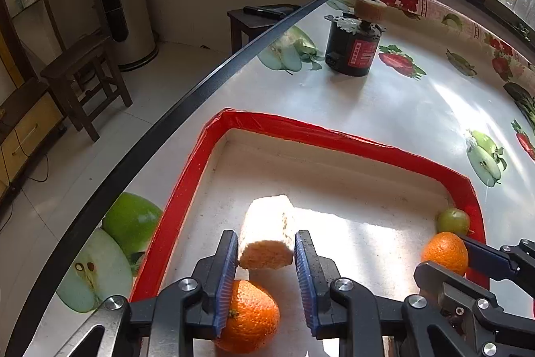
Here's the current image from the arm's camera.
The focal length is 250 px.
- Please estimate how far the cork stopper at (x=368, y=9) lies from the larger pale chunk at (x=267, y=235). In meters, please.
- About 0.234 m apart.
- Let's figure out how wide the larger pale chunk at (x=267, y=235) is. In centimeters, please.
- 2.5 cm, roughly.
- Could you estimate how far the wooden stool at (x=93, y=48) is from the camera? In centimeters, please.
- It's 88.6 cm away.
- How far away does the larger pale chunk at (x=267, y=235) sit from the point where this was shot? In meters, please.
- 0.103 m from the camera.
